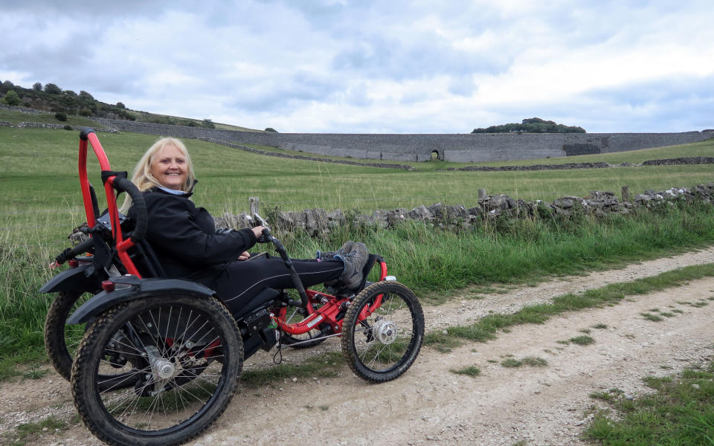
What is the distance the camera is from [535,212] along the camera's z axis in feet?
31.4

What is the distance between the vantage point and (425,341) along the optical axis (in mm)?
4473

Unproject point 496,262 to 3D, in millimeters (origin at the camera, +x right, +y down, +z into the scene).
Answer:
(2167, 607, 7102)

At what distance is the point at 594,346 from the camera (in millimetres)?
4367

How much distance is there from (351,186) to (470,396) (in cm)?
2057

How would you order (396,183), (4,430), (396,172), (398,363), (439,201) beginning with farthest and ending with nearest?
(396,172), (396,183), (439,201), (398,363), (4,430)

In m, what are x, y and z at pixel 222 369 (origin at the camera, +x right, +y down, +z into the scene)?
(-0.88, 0.96, 2.99)

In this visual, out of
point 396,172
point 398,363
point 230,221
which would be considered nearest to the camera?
point 398,363

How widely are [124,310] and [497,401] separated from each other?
259 centimetres

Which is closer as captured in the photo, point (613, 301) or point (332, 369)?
point (332, 369)

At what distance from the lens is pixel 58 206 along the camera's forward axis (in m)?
13.8

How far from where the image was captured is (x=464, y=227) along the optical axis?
29.5 feet

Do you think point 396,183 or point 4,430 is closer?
point 4,430

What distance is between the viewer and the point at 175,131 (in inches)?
2771

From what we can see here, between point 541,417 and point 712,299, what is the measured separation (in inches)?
171

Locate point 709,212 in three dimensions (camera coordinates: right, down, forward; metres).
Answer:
(8.89, -0.25, 11.52)

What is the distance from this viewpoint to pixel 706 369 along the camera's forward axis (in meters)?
3.77

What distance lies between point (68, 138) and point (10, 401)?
4729 centimetres

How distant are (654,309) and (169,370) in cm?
539

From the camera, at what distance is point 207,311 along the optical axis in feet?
9.49

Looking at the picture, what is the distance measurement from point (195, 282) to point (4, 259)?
156 inches

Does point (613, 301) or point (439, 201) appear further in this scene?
point (439, 201)

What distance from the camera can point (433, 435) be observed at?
2900mm
